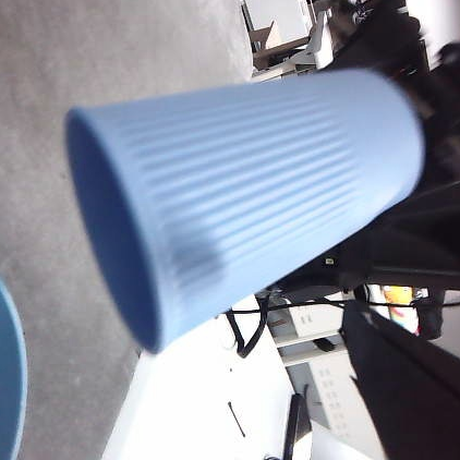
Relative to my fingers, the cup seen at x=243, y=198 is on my right.
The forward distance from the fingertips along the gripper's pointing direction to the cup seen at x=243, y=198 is 0.011 meters.
